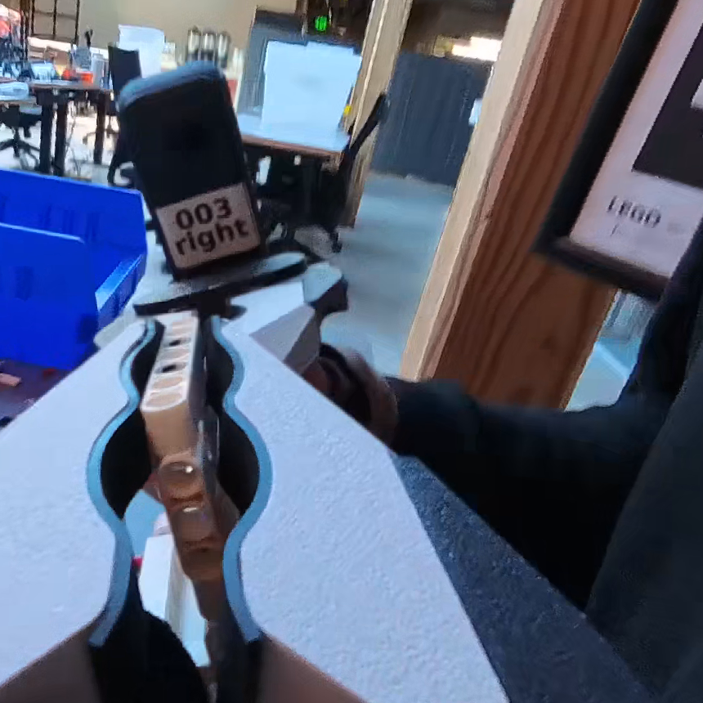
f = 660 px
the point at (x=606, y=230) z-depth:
656 millimeters
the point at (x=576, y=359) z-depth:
866 millimeters
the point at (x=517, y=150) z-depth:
783 millimeters
